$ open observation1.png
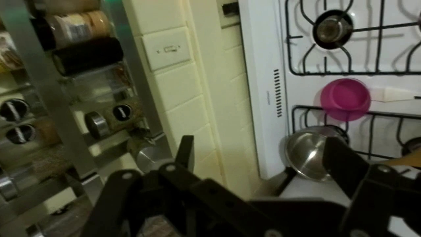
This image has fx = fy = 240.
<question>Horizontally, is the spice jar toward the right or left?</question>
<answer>left</answer>
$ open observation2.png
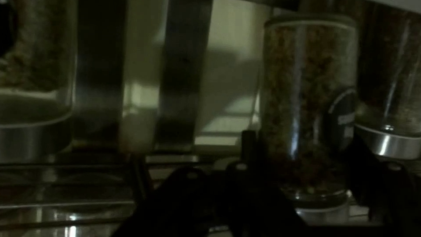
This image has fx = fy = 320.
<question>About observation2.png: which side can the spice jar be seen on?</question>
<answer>right</answer>
